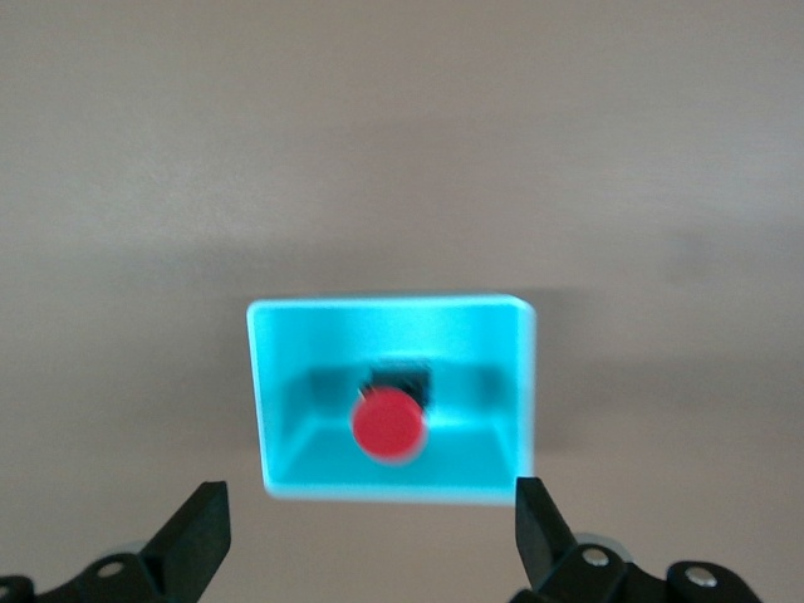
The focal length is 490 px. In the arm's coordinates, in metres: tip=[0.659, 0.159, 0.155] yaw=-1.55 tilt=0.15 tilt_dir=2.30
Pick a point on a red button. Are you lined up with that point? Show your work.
Red button: pixel (390, 423)
Going straight down, the gripper lands at: (403, 401)
Offset right in the image: about -0.007 m
Offset up in the image: about -0.011 m
Image right, in the arm's axes = (cos(yaw), sin(yaw)) = (cos(-1.55), sin(-1.55)) = (0.021, -1.000)
Image up, in the arm's axes = (-sin(yaw), cos(yaw)) = (1.000, 0.021)
Move = offset right * image right + offset up * image up = -0.007 * (0.021, -1.000) + (-0.011) * (1.000, 0.021) = (-0.011, 0.007) m
Goal = tip + move = (0.659, 0.159) + (-0.011, 0.007) = (0.648, 0.166) m
Length of the move = sqrt((-0.011)^2 + 0.007^2) = 0.013 m
Lined up (within 0.02 m)? 0.013 < 0.02, so yes
